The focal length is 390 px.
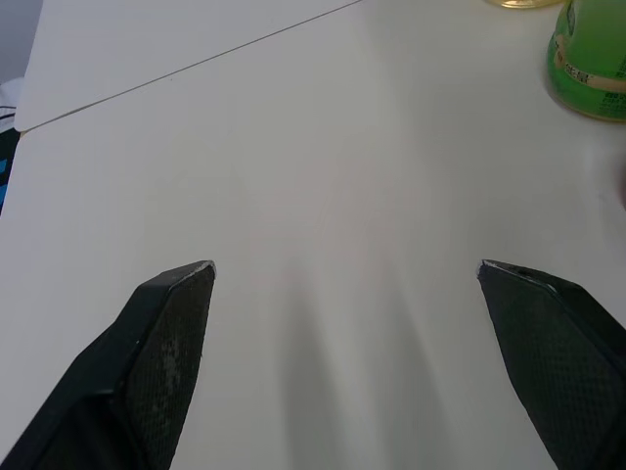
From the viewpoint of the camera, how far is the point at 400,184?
0.172 metres

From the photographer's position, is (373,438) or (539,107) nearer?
(373,438)

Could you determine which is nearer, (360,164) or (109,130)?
(360,164)

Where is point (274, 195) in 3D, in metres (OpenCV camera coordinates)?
(-0.019, -0.019, 0.187)

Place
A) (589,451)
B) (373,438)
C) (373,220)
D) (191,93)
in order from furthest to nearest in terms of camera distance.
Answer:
1. (191,93)
2. (373,220)
3. (373,438)
4. (589,451)

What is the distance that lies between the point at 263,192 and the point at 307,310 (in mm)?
65

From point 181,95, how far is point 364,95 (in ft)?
0.387

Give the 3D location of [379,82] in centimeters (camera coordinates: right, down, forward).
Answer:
(3.4, -8.1, 20.4)

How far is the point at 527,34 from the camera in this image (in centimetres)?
19.3

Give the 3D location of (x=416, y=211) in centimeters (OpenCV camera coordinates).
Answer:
(4.3, -1.0, 16.3)

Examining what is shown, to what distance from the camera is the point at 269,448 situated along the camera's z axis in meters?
0.134

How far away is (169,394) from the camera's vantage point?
69 millimetres

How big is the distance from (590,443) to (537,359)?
0.054ft

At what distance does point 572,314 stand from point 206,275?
0.254 ft

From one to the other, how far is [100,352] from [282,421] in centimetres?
9.4

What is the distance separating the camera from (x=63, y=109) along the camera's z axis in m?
0.271

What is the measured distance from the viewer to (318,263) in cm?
16.4

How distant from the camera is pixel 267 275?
0.167m

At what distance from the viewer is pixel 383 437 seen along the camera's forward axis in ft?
0.420

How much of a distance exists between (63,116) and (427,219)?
0.261m

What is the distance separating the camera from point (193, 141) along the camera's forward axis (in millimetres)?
220

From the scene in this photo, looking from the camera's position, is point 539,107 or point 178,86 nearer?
point 539,107

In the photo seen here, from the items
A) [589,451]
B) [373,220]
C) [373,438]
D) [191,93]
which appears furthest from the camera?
[191,93]
